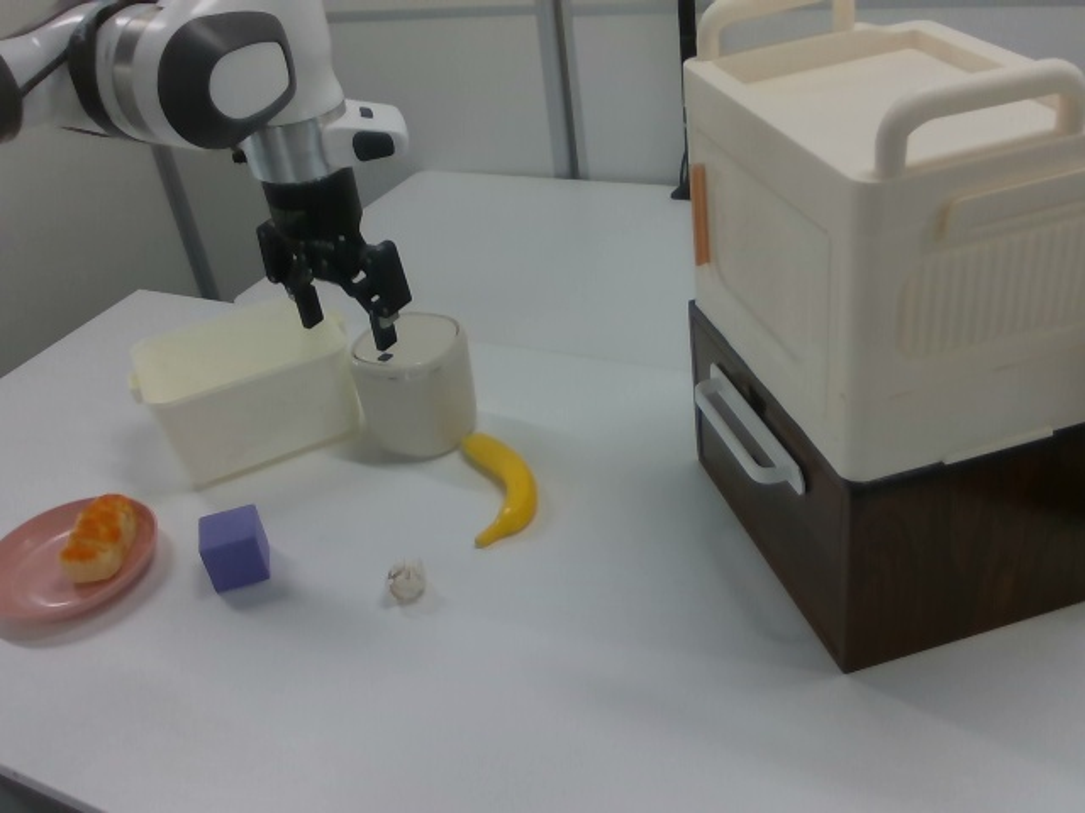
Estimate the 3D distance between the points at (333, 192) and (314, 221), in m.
0.03
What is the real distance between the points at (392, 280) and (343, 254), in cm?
4.7
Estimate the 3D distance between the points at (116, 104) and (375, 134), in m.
0.19
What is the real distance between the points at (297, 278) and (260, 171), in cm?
12.2
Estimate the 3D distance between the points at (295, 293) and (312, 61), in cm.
23.9
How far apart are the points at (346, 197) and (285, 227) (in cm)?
5.6
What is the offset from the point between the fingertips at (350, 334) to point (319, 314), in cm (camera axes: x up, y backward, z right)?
2.1, -2.3, -3.3
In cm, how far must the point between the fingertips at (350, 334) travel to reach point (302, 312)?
4.9
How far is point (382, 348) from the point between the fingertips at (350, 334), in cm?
5.0
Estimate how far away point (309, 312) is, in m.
0.96
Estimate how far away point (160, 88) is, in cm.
68.2
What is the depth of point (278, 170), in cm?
80.8
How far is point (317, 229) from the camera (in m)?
0.84
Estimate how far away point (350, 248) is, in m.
0.86
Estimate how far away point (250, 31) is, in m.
0.71
